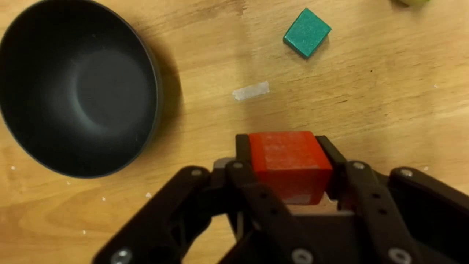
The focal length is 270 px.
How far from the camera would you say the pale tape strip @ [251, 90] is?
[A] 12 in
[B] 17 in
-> [A]
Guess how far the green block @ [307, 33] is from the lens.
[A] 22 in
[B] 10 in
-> [B]
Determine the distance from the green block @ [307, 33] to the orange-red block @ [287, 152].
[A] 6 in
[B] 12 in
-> [A]
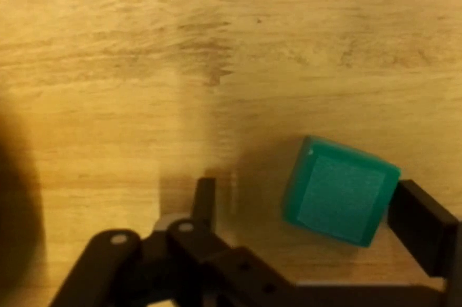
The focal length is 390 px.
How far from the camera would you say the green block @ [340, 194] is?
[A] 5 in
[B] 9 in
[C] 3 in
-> [A]
